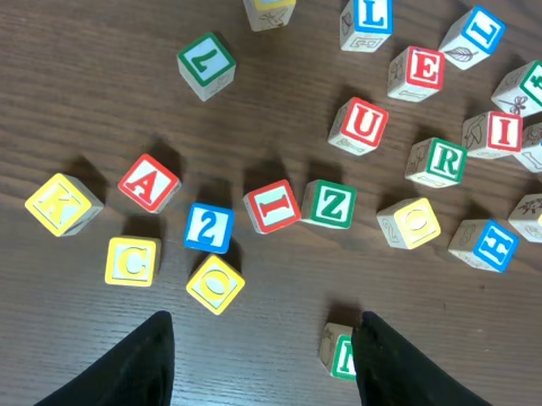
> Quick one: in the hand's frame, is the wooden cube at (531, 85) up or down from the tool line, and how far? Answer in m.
0.030 up
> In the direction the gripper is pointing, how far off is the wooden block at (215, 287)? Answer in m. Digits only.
0.124
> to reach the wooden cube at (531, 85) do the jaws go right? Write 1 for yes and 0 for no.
1
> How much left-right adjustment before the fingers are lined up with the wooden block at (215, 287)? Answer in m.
0.030 to the left
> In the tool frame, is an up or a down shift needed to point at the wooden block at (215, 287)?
down
